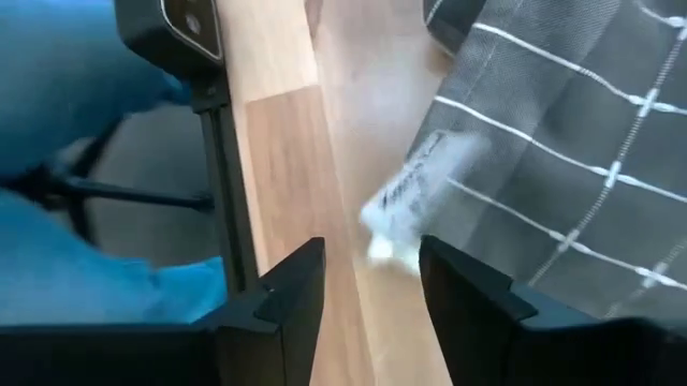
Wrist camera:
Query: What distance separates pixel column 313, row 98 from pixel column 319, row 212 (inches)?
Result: Straight line: 2.5 in.
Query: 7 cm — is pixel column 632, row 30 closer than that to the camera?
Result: No.
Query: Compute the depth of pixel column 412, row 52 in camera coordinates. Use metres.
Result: Depth: 0.182 m.
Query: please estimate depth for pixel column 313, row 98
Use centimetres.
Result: About 19.1 cm from the camera.
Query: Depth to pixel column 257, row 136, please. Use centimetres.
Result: Close to 19.6 cm.
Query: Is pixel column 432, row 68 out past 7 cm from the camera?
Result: Yes.
